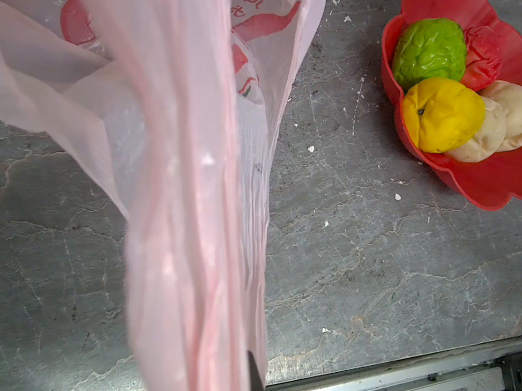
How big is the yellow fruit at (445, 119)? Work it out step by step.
Actual size ≈ 6.6 cm
Edge pixels: (432, 77), (455, 147)
Apparent size = √((455 − 432)² + (147 − 77)²) = 74 px
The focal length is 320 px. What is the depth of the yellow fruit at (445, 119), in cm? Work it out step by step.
Depth = focal length × actual size ÷ apparent size = 320 × 6.6 ÷ 74 = 28.5 cm
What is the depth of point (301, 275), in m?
0.289
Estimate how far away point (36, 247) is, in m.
0.227
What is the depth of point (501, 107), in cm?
32.7
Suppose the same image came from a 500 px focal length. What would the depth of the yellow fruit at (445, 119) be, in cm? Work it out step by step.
Depth = focal length × actual size ÷ apparent size = 500 × 6.6 ÷ 74 = 44.6 cm
